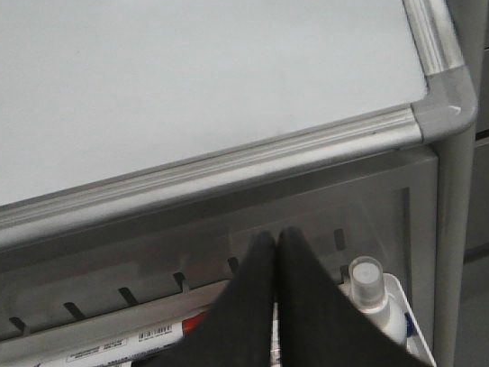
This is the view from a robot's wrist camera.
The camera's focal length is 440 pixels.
Relative to the end effector, the spray bottle at (370,287) falls on the right.
In the pointing direction, the distance still to close between the jaws and the spray bottle at (370,287) is 0.10 meters.
Relative to where the jaws point in the wrist view, the spray bottle at (370,287) is 0.09 meters down.
